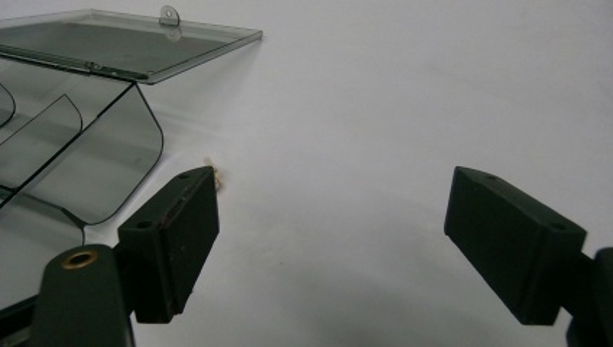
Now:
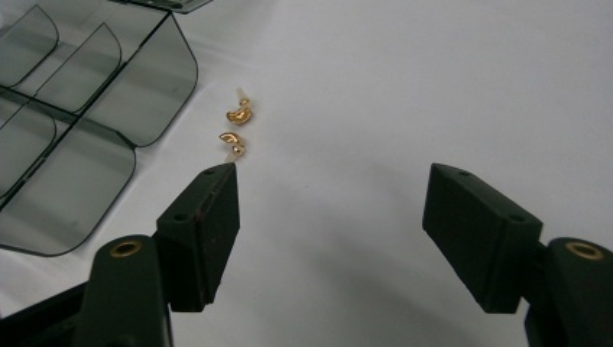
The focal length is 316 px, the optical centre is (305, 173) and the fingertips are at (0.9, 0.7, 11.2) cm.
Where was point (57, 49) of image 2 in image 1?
[11, 121]
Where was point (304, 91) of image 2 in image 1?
[277, 159]
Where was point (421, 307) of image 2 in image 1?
out of view
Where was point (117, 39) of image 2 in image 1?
[79, 111]
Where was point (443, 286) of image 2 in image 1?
out of view
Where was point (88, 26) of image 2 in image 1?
[49, 98]
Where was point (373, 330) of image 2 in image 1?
out of view
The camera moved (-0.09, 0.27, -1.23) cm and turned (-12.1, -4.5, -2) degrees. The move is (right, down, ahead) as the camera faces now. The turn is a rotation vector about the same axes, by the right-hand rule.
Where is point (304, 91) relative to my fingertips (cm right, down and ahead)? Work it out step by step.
In image 1: (277, 159)
Lens distortion: small
Without the rotation = (277, 159) rotated by (12.1, 4.5, 2) degrees = (303, 90)
Disparity in x = 303 − 304 = -1 px, too small to triangulate
Estimated depth ≈ 17.4 cm
Right of the camera = (x − centre x) × depth ÷ focal length = (304 − 305) × 17.4 ÷ 316 = -0.1 cm
Down from the camera = (y − centre y) × depth ÷ focal length = (91 − 173) × 17.4 ÷ 316 = -4.5 cm
From the fingertips = (right, down, depth) − fingertips = (-0.1, -4.5, 17.4) − (0.9, 0.7, 11.2) = (-1.0, -5.2, 6.2) cm
Is that point where the fingertips would close? no
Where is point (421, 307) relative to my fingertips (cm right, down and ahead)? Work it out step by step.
In image 1: out of view, so can't triangulate
Estimated depth ≈ 12.1 cm
Right of the camera = (x − centre x) × depth ÷ focal length = (421 − 305) × 12.1 ÷ 316 = 4.4 cm
Down from the camera = (y − centre y) × depth ÷ focal length = (307 − 173) × 12.1 ÷ 316 = 5.1 cm
From the fingertips = (right, down, depth) − fingertips = (4.4, 5.1, 12.1) − (0.9, 0.7, 11.2) = (3.5, 4.4, 0.9) cm
Is that point where the fingertips would close? no
